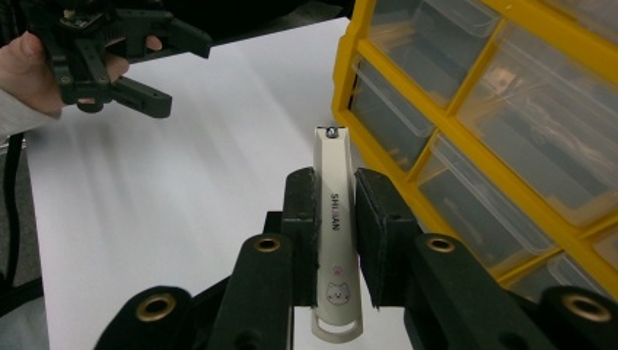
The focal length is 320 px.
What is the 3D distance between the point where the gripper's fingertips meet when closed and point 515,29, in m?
0.163

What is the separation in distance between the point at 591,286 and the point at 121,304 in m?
0.342

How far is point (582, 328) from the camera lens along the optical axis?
48 mm

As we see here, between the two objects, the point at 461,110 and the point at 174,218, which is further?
the point at 174,218

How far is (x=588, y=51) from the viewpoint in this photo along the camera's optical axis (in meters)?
0.160

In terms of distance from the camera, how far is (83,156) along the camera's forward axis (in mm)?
343

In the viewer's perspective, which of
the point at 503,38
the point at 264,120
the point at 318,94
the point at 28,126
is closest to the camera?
the point at 503,38

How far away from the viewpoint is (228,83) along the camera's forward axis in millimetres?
434

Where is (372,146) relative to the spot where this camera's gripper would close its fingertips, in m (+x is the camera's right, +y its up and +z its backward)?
(0.064, 0.038, -0.245)

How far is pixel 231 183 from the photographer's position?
34.1 cm

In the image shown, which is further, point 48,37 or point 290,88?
point 290,88

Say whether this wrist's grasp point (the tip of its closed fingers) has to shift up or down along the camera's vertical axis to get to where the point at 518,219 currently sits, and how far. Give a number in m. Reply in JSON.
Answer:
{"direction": "down", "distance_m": 0.026}

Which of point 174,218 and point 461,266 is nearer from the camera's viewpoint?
point 461,266

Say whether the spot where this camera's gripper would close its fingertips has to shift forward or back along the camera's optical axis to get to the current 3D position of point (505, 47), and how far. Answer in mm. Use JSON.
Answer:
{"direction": "forward", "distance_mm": 80}

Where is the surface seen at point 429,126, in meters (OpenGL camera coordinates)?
(0.103, 0.041, -0.270)

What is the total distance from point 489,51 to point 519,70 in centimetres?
2.3

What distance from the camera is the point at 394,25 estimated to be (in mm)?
271

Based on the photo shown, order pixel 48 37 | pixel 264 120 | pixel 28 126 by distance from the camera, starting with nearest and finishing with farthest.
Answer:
pixel 48 37, pixel 28 126, pixel 264 120

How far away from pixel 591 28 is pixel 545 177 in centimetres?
8.9

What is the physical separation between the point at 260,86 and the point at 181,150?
0.473ft

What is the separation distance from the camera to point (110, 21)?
263 millimetres

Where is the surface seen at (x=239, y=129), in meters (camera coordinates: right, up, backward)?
(-0.084, 0.056, -0.388)

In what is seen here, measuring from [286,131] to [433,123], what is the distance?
0.183 metres

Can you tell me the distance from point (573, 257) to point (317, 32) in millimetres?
462

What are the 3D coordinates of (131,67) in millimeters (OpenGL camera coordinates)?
(-243, 148, -434)

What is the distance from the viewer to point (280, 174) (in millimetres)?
354

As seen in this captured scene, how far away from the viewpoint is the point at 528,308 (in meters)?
0.058
